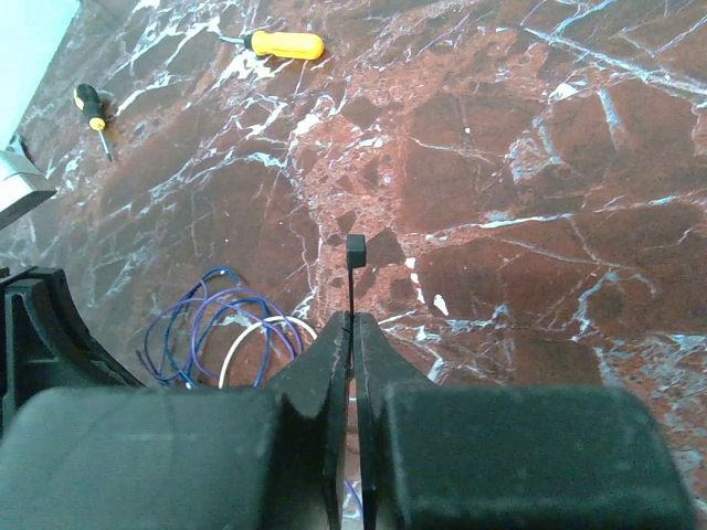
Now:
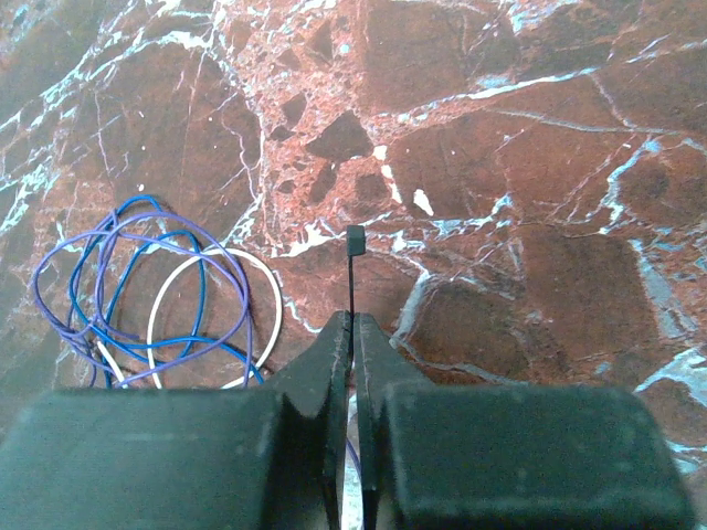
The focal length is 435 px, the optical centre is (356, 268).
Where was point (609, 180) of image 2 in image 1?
[580, 300]
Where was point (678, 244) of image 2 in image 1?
[629, 353]
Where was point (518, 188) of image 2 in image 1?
[512, 299]
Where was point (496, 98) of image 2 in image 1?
[499, 229]
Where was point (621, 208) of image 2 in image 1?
[588, 321]
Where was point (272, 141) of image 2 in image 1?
[328, 246]
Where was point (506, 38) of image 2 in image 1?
[508, 184]
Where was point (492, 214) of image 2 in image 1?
[492, 318]
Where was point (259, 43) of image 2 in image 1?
[322, 168]
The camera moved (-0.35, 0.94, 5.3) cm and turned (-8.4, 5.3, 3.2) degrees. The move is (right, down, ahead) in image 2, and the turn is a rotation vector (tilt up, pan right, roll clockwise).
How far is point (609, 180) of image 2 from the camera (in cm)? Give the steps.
In image 1: (580, 300)
Lens distortion: small
With the camera's turn undone = (580, 300) rotated by (8.4, -5.3, -3.2) degrees = (531, 225)
Disparity in x = 531 - 609 = -78 px
Pixels from centre = 531 - 356 = 175 px
Depth = (focal length * move right - pixels from centre * move ahead) / disparity = (435 * (-0.35) - 175 * 5.3) / (-78) = (-152.25 - 927.5) / (-78) = -1079.75 / (-78) = 13.8 cm
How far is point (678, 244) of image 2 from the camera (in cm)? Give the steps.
In image 1: (629, 353)
Lens distortion: small
With the camera's turn undone = (629, 353) rotated by (8.4, -5.3, -3.2) degrees = (575, 272)
Disparity in x = 575 - 678 = -103 px
Pixels from centre = 575 - 356 = 219 px
Depth = (focal length * move right - pixels from centre * move ahead) / disparity = (435 * (-0.35) - 219 * 5.3) / (-103) = (-152.25 - 1160.7) / (-103) = -1312.95 / (-103) = 12.7 cm
